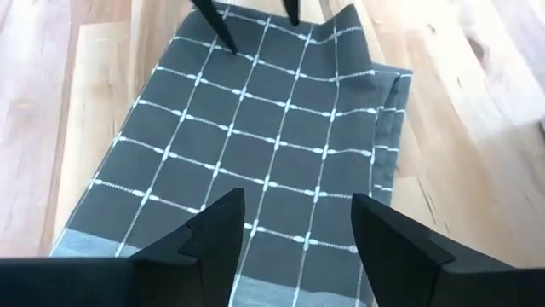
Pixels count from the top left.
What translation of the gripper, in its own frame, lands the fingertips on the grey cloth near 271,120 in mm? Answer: Shift 13 millimetres left, 7 millimetres up and 108 millimetres forward.
